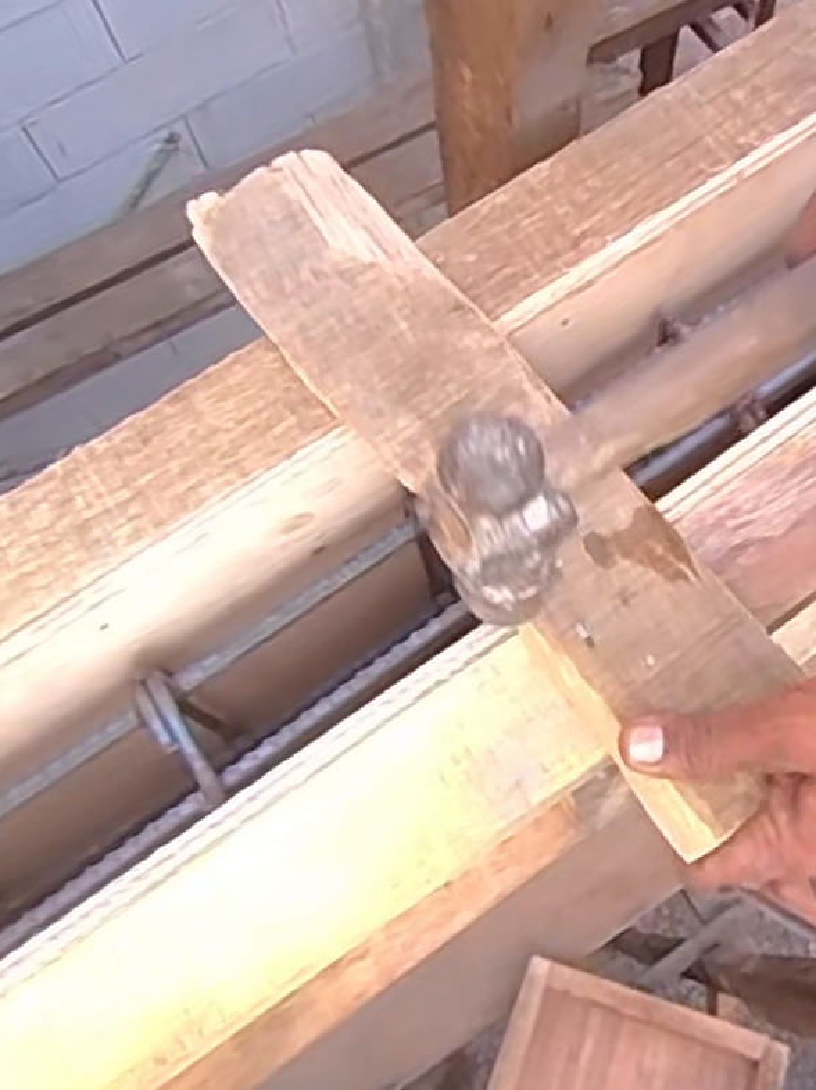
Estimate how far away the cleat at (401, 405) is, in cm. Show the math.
Opposite edges: (260, 171), (759, 797)
Physical span ≈ 32.8 cm
Span in the image = √((759 − 260)² + (797 − 171)²) = 801 px
Focal length ≈ 1100 px
Distance from the camera = focal length × physical span ÷ span in the image = 1100 × 32.8 ÷ 801 = 45.0 cm
